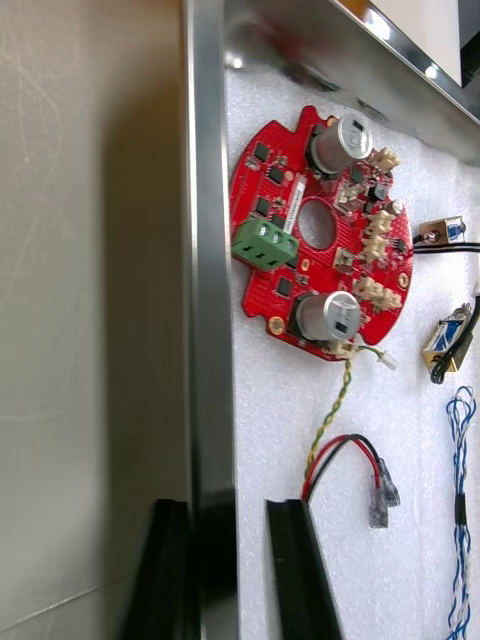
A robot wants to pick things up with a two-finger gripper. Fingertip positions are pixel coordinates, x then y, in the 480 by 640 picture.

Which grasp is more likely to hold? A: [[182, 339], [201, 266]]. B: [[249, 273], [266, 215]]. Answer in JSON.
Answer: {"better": "B", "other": "misses"}

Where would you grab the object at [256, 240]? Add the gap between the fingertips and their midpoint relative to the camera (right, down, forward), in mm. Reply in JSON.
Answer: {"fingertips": [[248, 284], [272, 207]], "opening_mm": 35, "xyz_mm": [12, -30, 157]}

